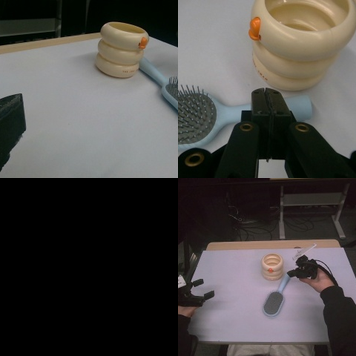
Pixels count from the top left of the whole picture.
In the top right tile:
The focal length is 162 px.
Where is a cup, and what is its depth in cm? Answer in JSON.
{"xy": [302, 44], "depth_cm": 13.9}
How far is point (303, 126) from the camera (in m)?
0.07
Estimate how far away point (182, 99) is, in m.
0.20
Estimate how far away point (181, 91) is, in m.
0.23
